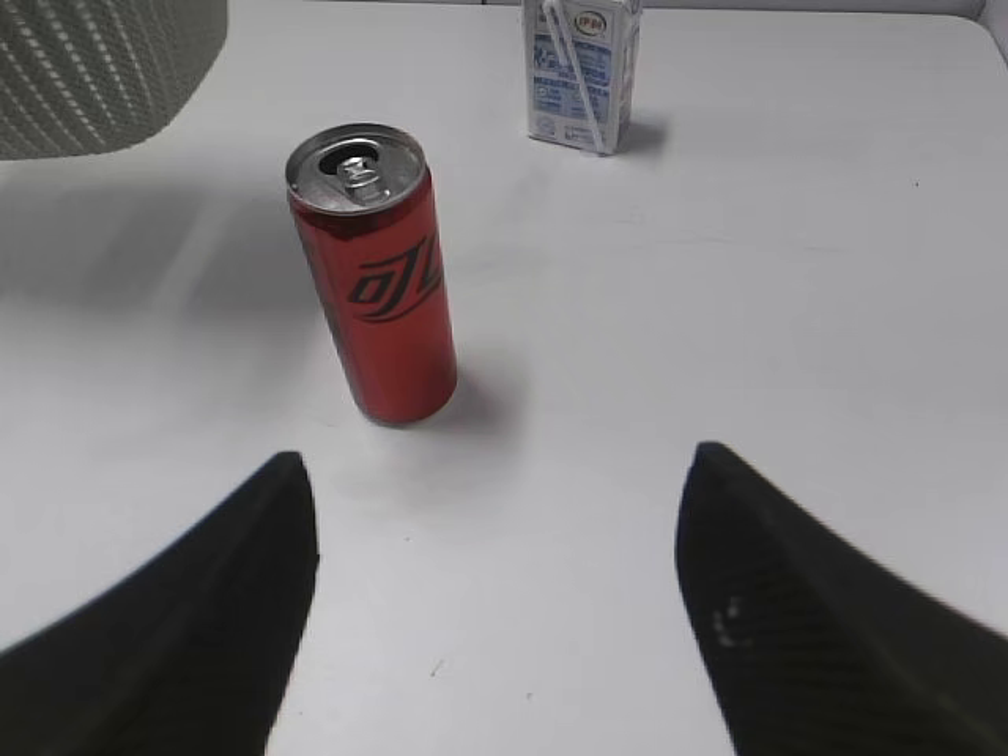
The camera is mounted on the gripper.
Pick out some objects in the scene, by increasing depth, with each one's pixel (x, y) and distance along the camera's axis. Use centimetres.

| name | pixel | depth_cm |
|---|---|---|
| red soda can | [361, 197] | 28.1 |
| white drink carton | [604, 35] | 44.9 |

